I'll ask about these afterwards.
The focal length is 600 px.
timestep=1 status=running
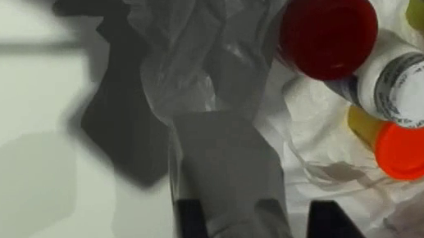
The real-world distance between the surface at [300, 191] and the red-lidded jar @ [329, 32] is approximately 141mm.
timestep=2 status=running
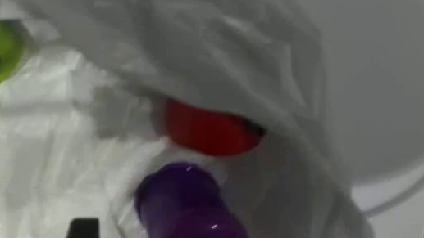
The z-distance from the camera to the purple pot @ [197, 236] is 269mm.
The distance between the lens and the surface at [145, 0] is 216mm.
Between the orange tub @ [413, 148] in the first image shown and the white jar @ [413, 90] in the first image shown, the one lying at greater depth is the orange tub.
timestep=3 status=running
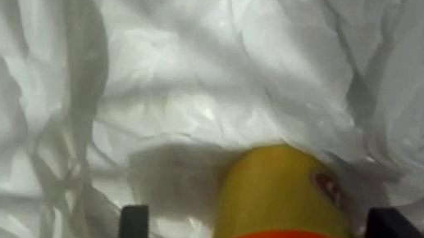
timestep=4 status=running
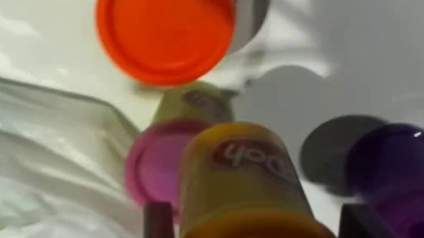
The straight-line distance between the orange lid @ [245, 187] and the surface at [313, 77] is 132mm.
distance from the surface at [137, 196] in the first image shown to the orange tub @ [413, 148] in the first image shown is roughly 185mm
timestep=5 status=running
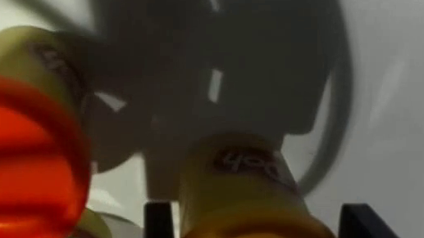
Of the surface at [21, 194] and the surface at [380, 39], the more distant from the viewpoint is the surface at [380, 39].
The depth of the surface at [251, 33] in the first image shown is 303mm.
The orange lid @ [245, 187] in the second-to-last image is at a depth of 167mm.
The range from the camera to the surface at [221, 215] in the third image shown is 171mm.
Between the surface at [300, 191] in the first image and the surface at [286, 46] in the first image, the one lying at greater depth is the surface at [300, 191] in the first image.
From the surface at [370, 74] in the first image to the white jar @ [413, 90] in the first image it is 26mm.
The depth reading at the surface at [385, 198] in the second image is 366mm.
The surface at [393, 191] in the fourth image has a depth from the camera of 256mm.
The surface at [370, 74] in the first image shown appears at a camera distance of 360mm.
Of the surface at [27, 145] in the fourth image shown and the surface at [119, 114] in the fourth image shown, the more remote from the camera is the surface at [119, 114] in the fourth image shown.
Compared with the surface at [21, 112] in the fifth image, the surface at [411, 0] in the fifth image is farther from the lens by 48mm.
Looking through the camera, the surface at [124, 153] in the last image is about 208mm away.
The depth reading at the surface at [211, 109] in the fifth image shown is 202mm.
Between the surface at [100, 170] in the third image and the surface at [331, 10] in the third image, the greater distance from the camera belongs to the surface at [100, 170] in the third image.
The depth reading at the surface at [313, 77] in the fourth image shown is 288mm.
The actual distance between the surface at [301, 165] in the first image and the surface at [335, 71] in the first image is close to 122mm.
